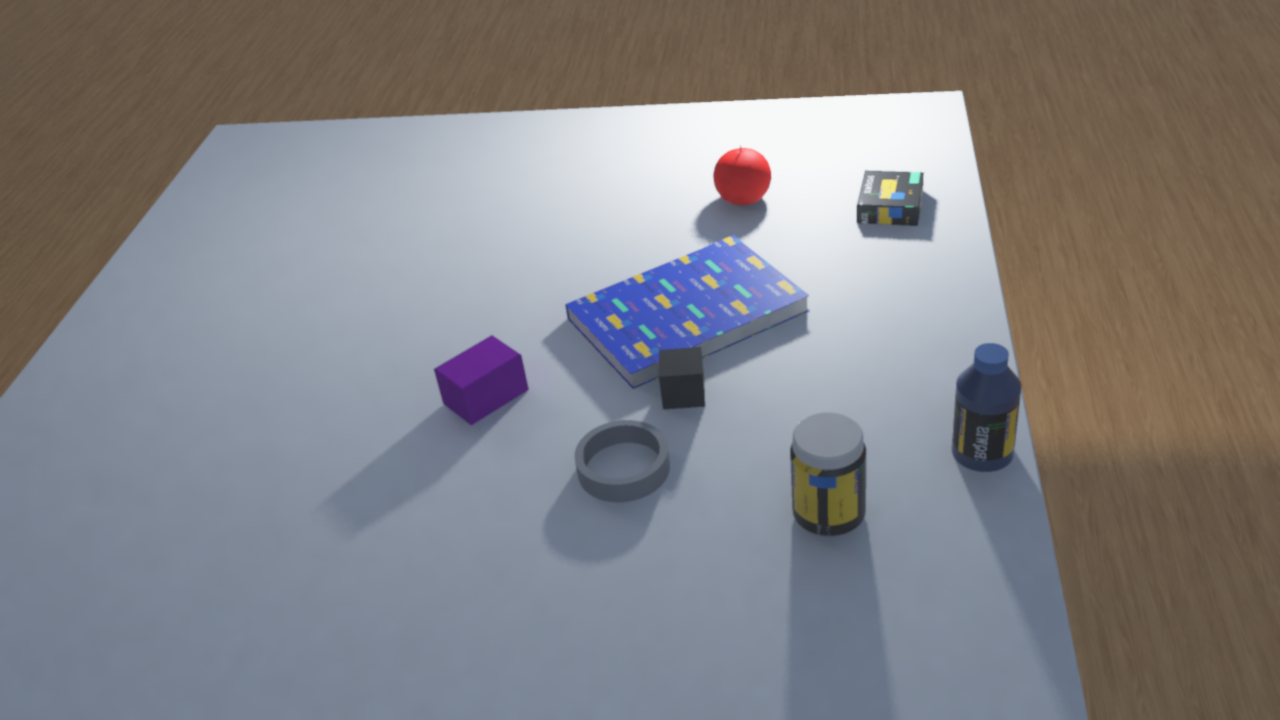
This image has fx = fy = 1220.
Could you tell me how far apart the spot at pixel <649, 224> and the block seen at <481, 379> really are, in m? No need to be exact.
Around 0.4 meters.
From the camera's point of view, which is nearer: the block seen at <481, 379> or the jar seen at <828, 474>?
The jar.
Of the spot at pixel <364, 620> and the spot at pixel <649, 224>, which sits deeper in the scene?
The spot at pixel <649, 224>.
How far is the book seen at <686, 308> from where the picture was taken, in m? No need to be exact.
Around 1.4 meters.
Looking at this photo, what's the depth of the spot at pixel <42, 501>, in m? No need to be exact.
Around 1.3 meters.
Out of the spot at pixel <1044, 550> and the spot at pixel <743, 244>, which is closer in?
The spot at pixel <1044, 550>.
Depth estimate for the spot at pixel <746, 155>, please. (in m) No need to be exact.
Around 1.5 meters.
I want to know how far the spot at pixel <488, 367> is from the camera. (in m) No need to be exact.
Around 1.3 meters.
